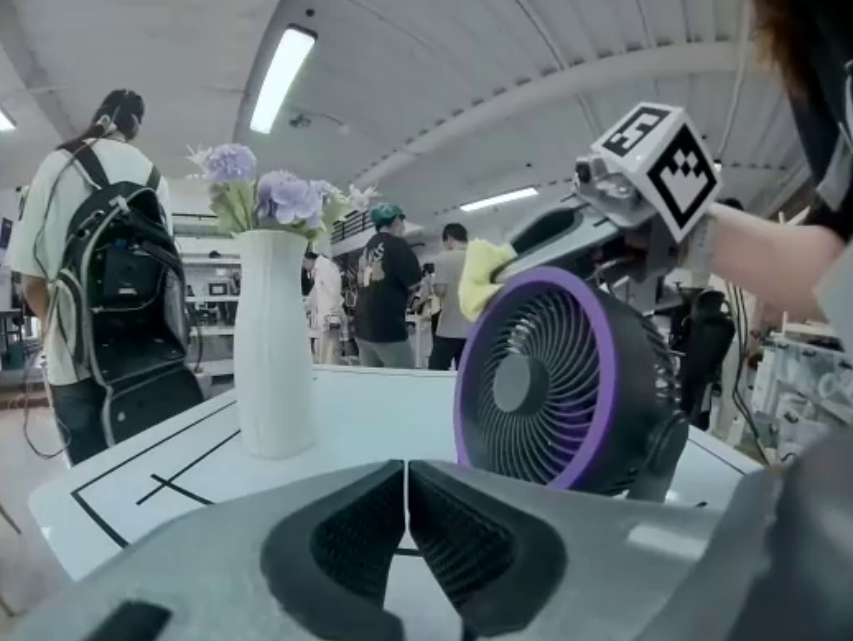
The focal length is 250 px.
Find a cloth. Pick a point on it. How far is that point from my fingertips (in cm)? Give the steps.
Where the fingertips would meet: pixel (422, 451), depth ≈ 11.0 cm
Cloth: pixel (389, 269), depth ≈ 136.5 cm
Ahead = object depth - fingertip depth = 136.5 - 11.0 = 125.5 cm
Right of the fingertips ≈ -9.7 cm
Down from the fingertips ≈ -43.3 cm
Distance = sqrt(ahead^2 + right^2 + down^2) = sqrt(125.5^2 + (-9.7)^2 + (-43.3)^2) = 133.1 cm
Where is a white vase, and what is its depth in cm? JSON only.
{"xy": [270, 345], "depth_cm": 23.2}
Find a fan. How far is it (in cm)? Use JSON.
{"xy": [567, 389], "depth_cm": 13.0}
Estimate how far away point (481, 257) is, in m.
0.193
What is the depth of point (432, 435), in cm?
31.5
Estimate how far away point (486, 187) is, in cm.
352.7
